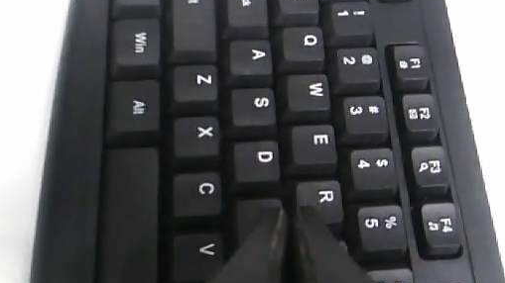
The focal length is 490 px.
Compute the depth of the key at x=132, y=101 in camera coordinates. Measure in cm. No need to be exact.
roughly 16 cm
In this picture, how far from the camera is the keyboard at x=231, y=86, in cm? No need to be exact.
roughly 17 cm
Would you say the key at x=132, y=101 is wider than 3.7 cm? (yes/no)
no
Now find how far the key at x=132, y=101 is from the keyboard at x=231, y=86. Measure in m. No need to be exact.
roughly 0.03 m
